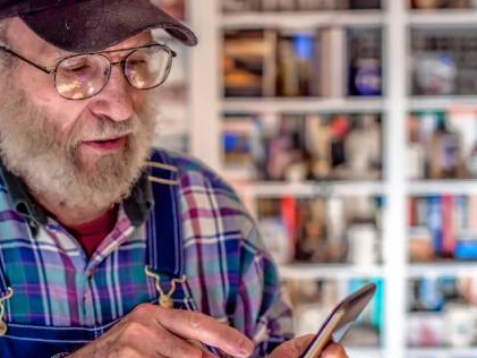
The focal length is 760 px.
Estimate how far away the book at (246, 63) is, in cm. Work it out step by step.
Opposite edges: (249, 29), (249, 97)
Physical size ≈ 27.3 cm
Size in the image = 97 − 29 = 68 px
Distance = focal length × physical size / size in the image = 760 × 27.3 / 68 = 305.1 cm
